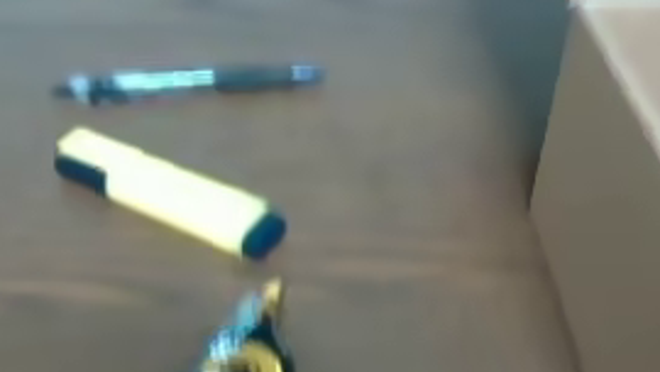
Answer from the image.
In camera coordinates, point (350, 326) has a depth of 30.5 cm.
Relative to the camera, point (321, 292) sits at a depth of 31.8 cm.
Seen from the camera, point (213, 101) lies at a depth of 41.8 cm.
